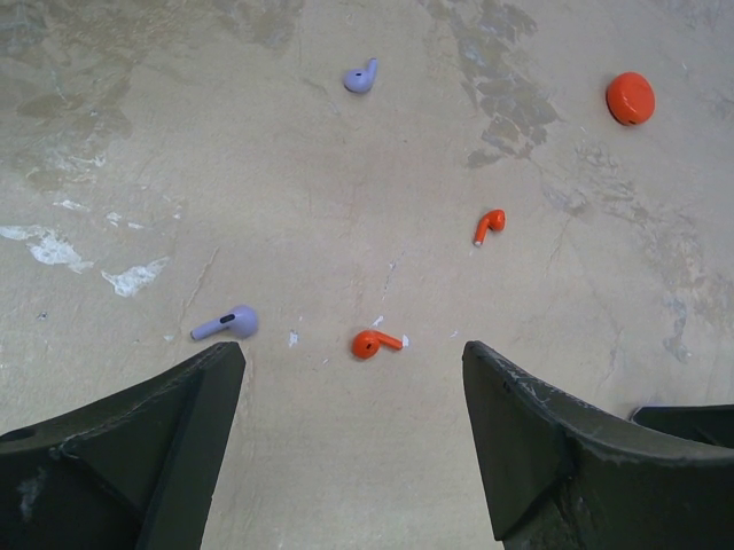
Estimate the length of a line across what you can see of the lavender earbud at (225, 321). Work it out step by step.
True size ≈ 2.7 cm
Opposite edges: (204, 323), (258, 320)
Apparent size = √((258 − 204)² + (323 − 320)²) = 54 px
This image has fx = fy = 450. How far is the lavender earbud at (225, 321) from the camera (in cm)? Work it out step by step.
Depth = focal length × true size / apparent size = 450 × 2.7 / 54 = 22.5 cm
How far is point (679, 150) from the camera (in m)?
0.448
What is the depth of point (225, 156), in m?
0.254
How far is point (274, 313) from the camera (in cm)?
24.9
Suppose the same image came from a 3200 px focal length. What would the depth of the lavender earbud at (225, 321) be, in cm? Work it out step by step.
Depth = focal length × true size / apparent size = 3200 × 2.7 / 54 = 160.0 cm
